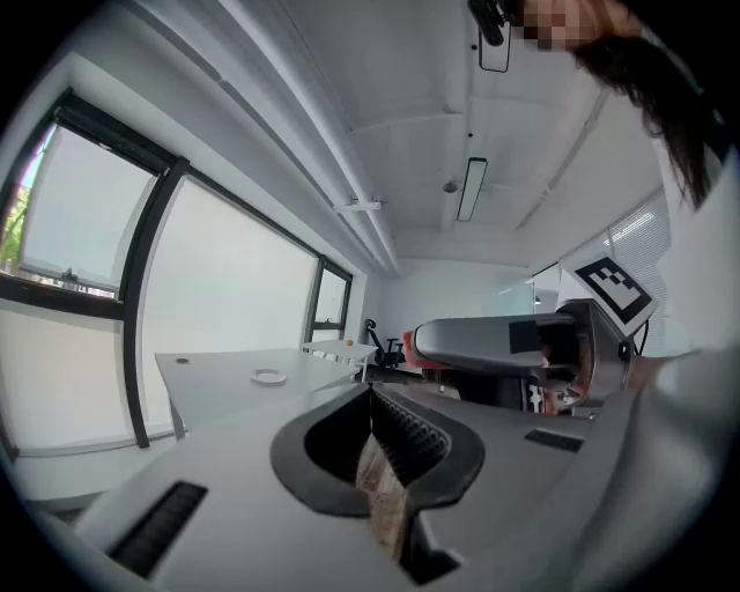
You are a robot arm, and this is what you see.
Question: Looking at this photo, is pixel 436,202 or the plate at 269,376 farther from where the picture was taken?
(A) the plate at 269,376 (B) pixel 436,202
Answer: B

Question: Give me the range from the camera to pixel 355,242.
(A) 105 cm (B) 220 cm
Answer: B

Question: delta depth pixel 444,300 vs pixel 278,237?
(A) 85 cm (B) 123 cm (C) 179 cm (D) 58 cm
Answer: C

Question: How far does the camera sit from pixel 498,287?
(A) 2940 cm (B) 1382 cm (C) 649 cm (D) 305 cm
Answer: D

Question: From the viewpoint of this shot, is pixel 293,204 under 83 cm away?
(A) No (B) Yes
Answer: A

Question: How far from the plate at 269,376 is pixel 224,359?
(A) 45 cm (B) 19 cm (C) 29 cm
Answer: C

